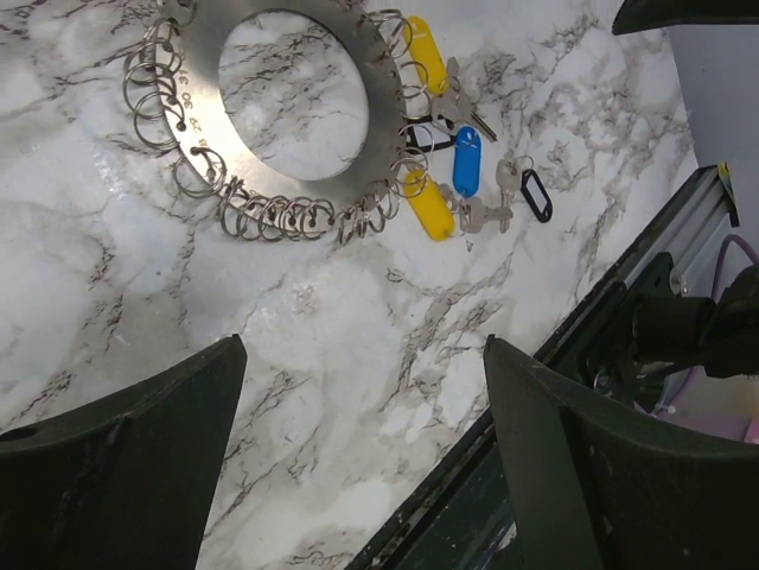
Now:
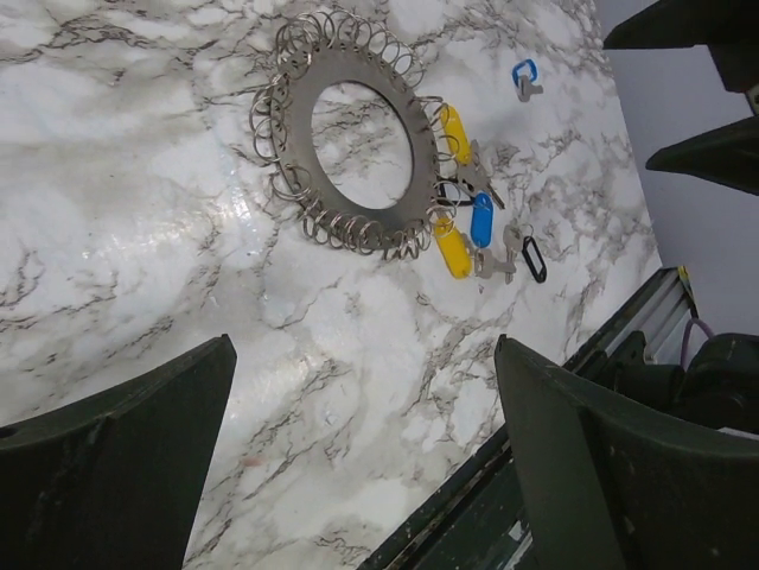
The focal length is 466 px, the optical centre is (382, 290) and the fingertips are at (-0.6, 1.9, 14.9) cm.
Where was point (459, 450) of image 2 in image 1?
[450, 431]
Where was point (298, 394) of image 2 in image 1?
[247, 419]
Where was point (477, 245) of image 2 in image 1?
[461, 194]
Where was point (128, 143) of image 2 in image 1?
out of view
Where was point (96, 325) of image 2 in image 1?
out of view
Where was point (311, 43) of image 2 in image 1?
out of view
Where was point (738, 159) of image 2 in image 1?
out of view
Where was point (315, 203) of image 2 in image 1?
[238, 192]
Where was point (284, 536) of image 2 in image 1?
[250, 565]
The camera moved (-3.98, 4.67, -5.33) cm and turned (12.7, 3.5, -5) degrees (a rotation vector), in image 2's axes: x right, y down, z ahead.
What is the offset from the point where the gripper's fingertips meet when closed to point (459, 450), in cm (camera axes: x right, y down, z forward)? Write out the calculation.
In image 1: (450, 431)
Lens distortion: small
With the camera's turn undone = (450, 431) rotated by (-12.7, -3.5, 5) degrees = (408, 557)
Shift in y = 557 - 450 = 107 px
Pixels from centre = 557 - 290 = 267 px
Depth = (focal length * move down - pixels from centre * move ahead) / shift = (466 * 4.67 - 267 * (-5.33)) / 107 = (2176.22 - (-1423.11)) / 107 = 3599.33 / 107 = 33.6 cm
Right of the camera = (x - centre x) * depth / focal length = (459 - 382) * 33.6 / 466 = 5.6 cm
Down from the camera = (y - centre y) * depth / focal length = (450 - 290) * 33.6 / 466 = 11.5 cm
From the fingertips = (right, down, depth) - fingertips = (5.6, 11.5, 33.6) - (-0.6, 1.9, 14.9) = (6.2, 9.6, 18.7) cm
Is that point where the fingertips would close? no
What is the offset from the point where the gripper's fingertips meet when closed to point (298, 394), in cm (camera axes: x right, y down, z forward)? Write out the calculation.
In image 1: (247, 419)
Lens distortion: small
With the camera's turn undone = (247, 419) rotated by (-12.7, -3.5, 5) degrees = (185, 528)
Shift in y = 528 - 394 = 134 px
Pixels from centre = 528 - 290 = 238 px
Depth = (focal length * move down - pixels from centre * move ahead) / shift = (466 * 4.67 - 238 * (-5.33)) / 134 = (2176.22 - (-1268.54)) / 134 = 3444.76 / 134 = 25.7 cm
Right of the camera = (x - centre x) * depth / focal length = (298 - 382) * 25.7 / 466 = -4.6 cm
Down from the camera = (y - centre y) * depth / focal length = (394 - 290) * 25.7 / 466 = 5.7 cm
From the fingertips = (right, down, depth) - fingertips = (-4.6, 5.7, 25.7) - (-0.6, 1.9, 14.9) = (-4.0, 3.8, 10.8) cm
Is that point where the fingertips would close? no
